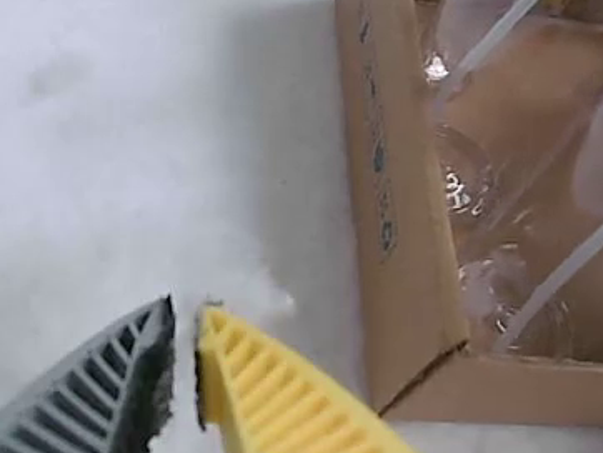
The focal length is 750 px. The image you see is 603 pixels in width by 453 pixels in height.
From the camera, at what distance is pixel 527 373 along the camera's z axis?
0.162m

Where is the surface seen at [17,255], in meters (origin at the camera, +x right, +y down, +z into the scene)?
(-0.077, 0.008, 0.199)

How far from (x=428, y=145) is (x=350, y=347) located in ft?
0.204

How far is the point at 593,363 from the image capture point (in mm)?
160

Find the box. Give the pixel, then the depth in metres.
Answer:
(392, 189), 0.193 metres

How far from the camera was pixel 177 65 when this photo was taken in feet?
0.829

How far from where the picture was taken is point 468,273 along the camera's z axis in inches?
8.68

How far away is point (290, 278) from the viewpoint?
0.213m

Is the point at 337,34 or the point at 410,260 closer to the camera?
the point at 410,260

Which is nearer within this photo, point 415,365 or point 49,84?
point 415,365

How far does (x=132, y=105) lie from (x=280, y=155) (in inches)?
2.00

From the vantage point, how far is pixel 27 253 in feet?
0.657

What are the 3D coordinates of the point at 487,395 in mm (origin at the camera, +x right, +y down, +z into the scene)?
(41, 38, 175)

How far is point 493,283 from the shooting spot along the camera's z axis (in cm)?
22.0

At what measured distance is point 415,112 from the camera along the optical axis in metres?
0.180

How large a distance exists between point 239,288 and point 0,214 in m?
0.070

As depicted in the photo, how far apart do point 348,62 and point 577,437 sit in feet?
0.433
